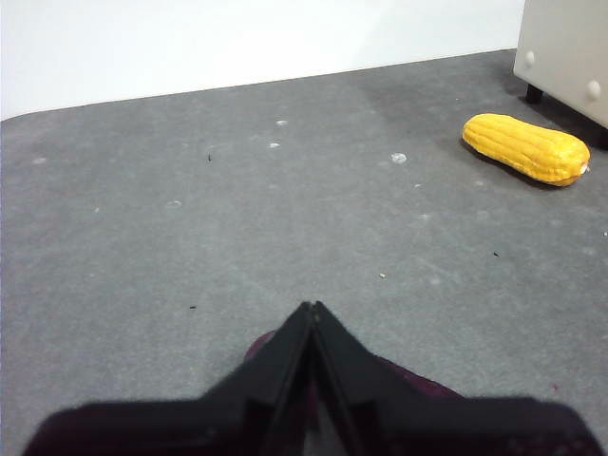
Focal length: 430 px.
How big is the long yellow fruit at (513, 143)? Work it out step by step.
Actual size ~ 12.5 cm
Opposite edges: (463, 127), (586, 168)
Apparent size = sqrt((586 - 463)**2 + (168 - 127)**2) = 130 px
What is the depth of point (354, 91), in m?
0.64
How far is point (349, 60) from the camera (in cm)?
72.8
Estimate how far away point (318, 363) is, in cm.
10.6
